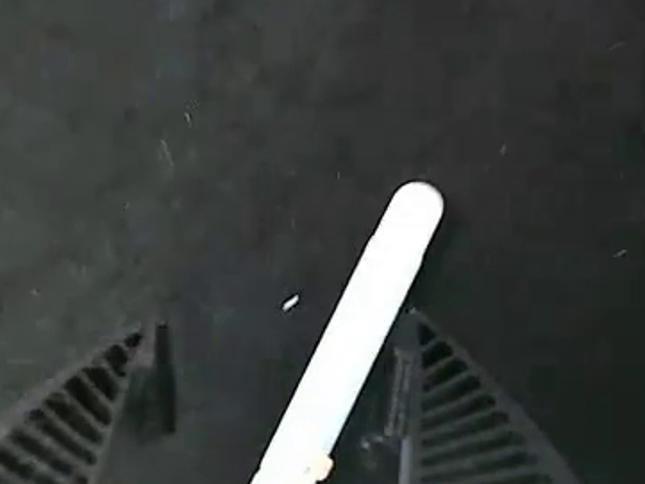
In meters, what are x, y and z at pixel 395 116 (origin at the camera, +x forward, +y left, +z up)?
(0.199, -0.018, 0.030)

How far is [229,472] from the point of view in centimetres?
18.8

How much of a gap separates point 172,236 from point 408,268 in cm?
5.8

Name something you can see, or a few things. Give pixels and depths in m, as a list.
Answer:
- slim white cylindrical pen [358, 306]: 0.185 m

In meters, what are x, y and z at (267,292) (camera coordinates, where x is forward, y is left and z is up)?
(0.194, 0.013, -0.012)

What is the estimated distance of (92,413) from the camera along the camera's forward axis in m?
0.113

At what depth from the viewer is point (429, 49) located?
0.201 m

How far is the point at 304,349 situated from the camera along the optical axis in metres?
0.191

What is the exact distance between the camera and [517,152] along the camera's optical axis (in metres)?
0.196

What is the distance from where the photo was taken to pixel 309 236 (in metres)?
0.196

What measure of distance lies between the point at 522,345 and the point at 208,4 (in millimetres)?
114

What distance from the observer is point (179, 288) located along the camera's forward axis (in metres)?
0.196

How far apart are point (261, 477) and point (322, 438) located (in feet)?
0.054

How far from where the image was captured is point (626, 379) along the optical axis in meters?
0.186

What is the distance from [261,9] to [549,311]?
0.333 ft
